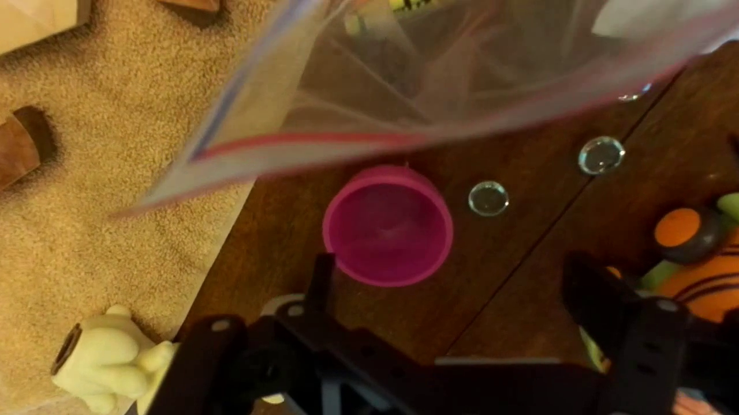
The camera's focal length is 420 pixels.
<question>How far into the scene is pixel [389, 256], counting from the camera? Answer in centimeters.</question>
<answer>21</answer>
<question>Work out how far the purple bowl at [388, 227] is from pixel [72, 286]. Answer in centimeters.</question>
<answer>20</answer>
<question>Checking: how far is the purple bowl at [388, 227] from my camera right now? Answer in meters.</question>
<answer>0.22</answer>
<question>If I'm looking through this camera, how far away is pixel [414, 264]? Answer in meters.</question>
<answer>0.21</answer>
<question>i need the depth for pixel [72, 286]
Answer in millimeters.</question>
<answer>263</answer>
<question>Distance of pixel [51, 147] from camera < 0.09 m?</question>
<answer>No</answer>
